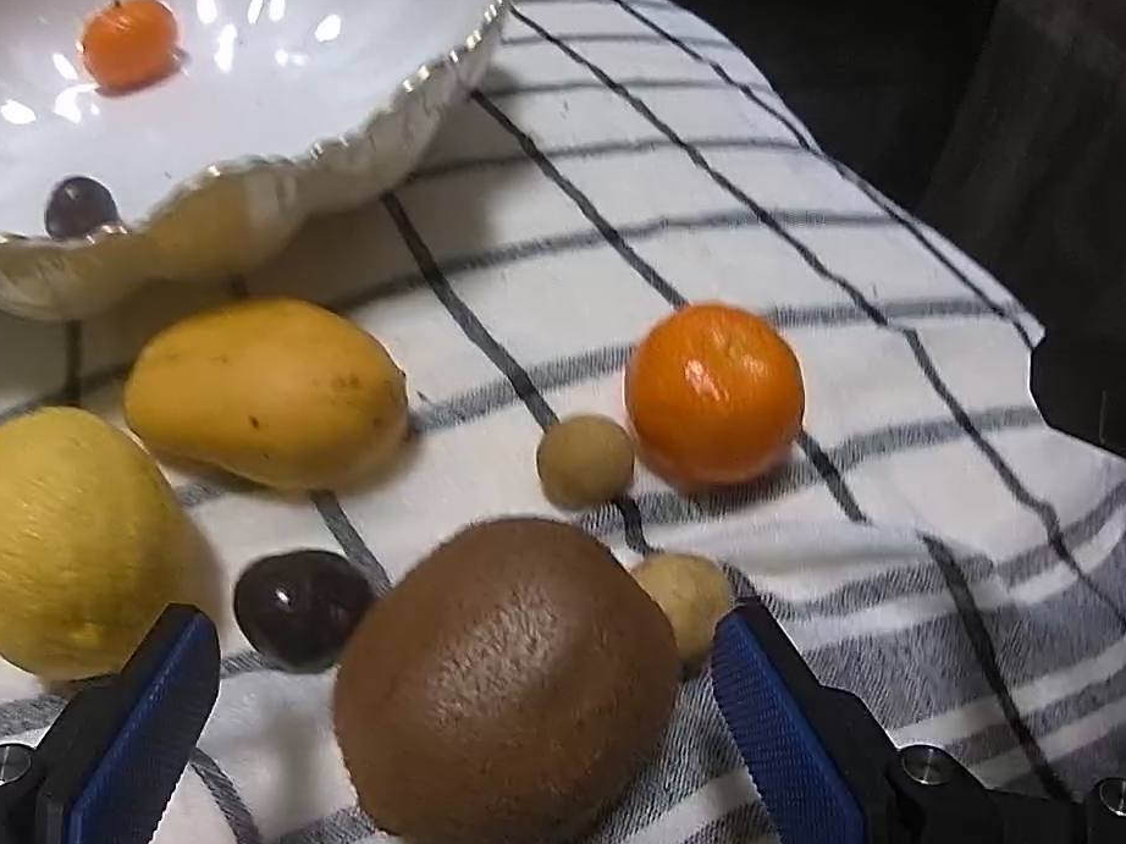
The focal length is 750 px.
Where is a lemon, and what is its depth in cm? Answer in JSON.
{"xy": [70, 535], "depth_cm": 12.7}
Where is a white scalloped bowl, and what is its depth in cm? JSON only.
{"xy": [335, 28], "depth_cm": 31.7}
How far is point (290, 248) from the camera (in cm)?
24.8
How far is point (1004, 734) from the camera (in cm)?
13.8
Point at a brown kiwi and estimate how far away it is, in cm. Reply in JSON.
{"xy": [504, 690], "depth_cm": 10.8}
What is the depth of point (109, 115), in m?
0.297
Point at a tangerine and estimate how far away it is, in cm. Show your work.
Location: (715, 392)
Endpoints: (715, 304), (715, 485)
Span in pixels = 485 - 304 = 181 px
Actual span ~ 4.4 cm
Depth = focal length * actual span / span in pixels = 750 * 4.4 / 181 = 18.2 cm
